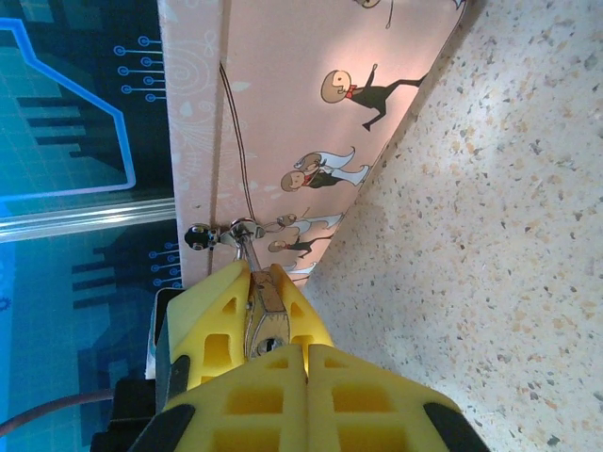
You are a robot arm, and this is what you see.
Point (296,225) is how far from the camera?

20.7 cm

From the camera, how far is point (549,223)?

11.3 cm

Which is farther out, point (454,400) or point (357,326)?

Point (357,326)

Could you estimate how much farther point (41,150) is from the camera than point (434,386)?

52.6 cm

